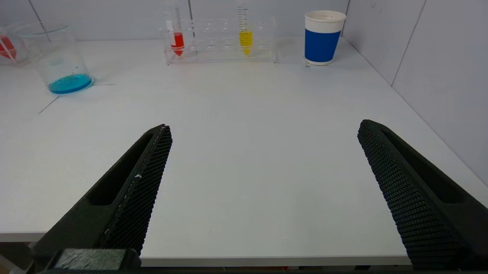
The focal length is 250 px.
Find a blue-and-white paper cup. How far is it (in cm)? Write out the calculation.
Position in the image: (324, 21)
Opposite edges: (305, 37), (338, 38)
Apparent size = sqrt((338 - 305)**2 + (38 - 37)**2) = 33 px
Actual size ~ 6.3 cm
Distance from the camera = focal length * actual size / apparent size = 250 * 6.3 / 33 = 47.7 cm
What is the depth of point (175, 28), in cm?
50.4
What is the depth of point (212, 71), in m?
0.503
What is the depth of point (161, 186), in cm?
27.4
